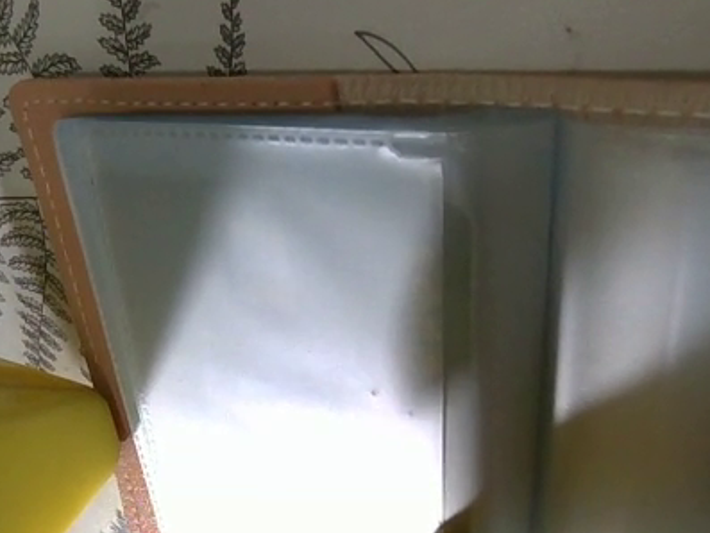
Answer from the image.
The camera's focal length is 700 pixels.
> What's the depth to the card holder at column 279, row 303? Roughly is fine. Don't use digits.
Three inches
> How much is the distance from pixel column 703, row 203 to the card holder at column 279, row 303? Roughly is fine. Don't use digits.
Two inches
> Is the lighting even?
No, bright glare and dark shadows
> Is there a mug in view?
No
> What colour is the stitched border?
Brown
